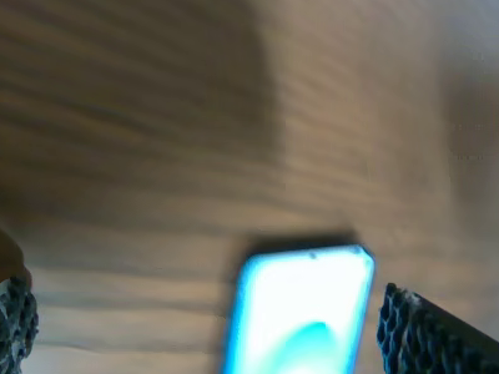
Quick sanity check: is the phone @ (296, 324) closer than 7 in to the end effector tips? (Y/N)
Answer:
Y
